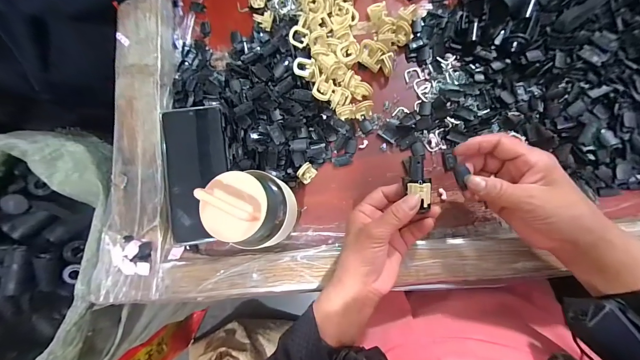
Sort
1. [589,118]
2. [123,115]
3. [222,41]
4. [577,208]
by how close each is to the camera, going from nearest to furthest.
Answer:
[577,208] → [589,118] → [123,115] → [222,41]

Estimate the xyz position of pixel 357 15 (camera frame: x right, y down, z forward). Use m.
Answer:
(0.048, -0.213, 0.364)

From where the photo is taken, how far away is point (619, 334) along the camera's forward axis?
8.09 inches

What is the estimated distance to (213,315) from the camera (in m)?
1.03

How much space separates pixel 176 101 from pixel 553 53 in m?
0.44

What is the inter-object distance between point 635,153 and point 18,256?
744 mm

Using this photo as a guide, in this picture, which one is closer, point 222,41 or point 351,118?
point 351,118

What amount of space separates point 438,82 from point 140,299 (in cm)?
43.8

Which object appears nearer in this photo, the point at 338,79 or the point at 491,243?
the point at 491,243

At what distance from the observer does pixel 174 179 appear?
342mm

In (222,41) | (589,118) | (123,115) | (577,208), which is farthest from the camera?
(222,41)

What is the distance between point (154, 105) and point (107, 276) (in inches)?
8.52

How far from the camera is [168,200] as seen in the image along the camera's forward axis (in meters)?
0.34

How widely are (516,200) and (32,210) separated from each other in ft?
1.99

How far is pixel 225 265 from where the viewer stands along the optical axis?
32.9cm

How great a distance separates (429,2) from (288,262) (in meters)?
0.37

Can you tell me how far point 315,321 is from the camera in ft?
0.85

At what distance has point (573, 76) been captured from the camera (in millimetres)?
297

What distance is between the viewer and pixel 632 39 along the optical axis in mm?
290

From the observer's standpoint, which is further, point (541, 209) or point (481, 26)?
point (481, 26)

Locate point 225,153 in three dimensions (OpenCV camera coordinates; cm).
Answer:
(-11.5, -3.2, 34.3)

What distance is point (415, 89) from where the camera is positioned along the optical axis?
345mm

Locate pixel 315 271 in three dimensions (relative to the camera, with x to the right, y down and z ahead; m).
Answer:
(-0.005, 0.102, 0.313)
